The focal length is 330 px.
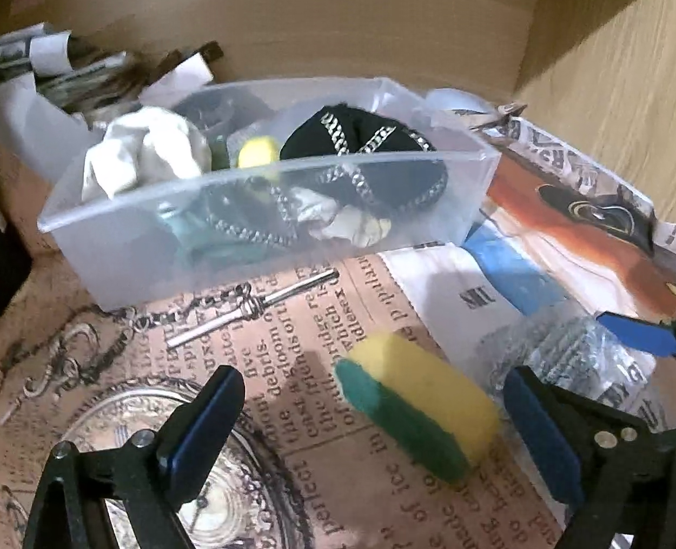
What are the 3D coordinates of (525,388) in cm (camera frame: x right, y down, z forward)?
(5.7, 3.5, 8.6)

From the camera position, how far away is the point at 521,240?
23.4cm

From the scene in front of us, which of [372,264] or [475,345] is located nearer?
[475,345]

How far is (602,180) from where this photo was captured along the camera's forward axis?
0.302 meters

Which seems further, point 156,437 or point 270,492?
point 270,492

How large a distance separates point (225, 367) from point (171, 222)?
76 mm

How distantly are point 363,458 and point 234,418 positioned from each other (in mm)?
56

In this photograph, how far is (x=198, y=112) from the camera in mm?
250

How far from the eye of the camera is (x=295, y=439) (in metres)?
0.127

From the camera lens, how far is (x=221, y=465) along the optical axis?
11.6cm

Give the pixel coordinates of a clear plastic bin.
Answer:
[119,253]

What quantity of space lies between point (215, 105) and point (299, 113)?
8.2 centimetres

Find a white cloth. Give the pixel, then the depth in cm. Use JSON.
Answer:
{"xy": [144, 152], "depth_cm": 15.4}

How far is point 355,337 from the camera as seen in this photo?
167 mm

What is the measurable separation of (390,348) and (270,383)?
0.062m

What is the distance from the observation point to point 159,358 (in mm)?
153

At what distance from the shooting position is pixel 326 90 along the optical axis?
266mm

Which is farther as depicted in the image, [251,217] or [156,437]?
[251,217]

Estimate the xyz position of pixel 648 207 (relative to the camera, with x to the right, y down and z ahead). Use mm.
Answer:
(341, -77, 243)
